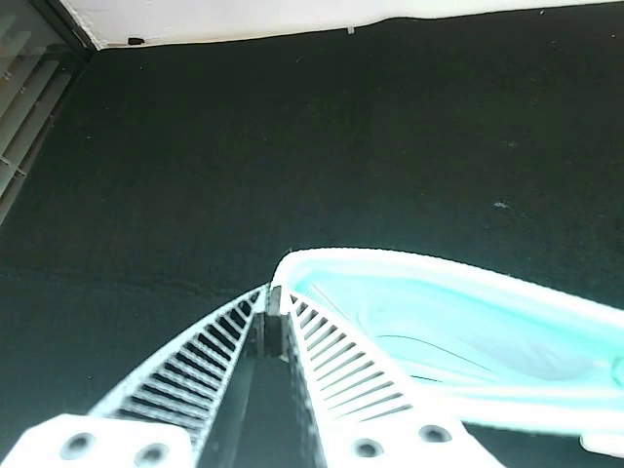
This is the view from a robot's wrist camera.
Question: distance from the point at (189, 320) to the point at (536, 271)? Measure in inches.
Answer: That's roughly 10.6 in.

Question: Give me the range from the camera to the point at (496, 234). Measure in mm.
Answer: Its depth is about 324 mm.

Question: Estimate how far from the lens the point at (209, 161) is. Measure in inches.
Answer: Approximately 16.7 in.

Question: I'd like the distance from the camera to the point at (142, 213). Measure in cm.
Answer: Close to 41.9 cm.

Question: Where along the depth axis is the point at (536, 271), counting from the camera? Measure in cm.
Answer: Approximately 30.9 cm.

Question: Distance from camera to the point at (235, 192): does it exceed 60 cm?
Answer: No

